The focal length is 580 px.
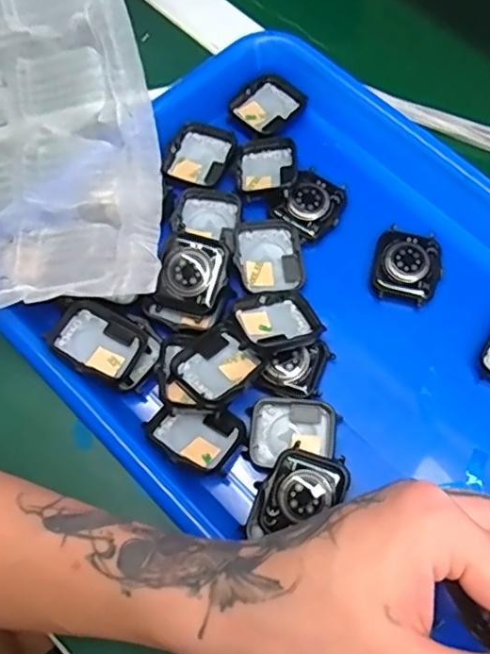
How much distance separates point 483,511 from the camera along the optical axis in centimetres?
20.0

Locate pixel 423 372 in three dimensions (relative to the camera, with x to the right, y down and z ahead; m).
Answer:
(0.099, 0.025, 0.312)

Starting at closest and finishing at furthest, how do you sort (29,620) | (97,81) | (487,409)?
(29,620), (487,409), (97,81)

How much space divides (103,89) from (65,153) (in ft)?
0.130

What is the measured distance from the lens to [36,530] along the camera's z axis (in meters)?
0.222

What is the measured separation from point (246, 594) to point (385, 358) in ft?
0.553

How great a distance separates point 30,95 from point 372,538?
29.6cm

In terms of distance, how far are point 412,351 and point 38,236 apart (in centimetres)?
20.9

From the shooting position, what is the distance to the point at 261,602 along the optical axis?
18.1cm

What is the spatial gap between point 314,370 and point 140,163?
0.141 metres

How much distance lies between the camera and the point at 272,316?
31.7cm

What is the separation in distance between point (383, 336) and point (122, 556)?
0.185 m

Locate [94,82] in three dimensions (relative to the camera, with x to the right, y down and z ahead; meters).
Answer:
(-0.080, -0.131, 0.331)

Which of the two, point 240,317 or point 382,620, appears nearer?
point 382,620

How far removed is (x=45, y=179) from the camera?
0.325 meters

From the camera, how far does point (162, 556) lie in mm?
204

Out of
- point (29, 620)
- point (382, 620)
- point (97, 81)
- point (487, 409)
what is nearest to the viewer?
point (382, 620)

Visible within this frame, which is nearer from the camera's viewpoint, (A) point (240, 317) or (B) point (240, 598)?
(B) point (240, 598)

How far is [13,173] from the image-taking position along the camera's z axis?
32.8 centimetres

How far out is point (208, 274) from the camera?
0.318 metres

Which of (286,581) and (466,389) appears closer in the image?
(286,581)

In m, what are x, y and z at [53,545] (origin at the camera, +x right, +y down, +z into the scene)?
(-0.070, 0.081, 0.216)

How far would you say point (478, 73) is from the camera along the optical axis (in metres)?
2.288
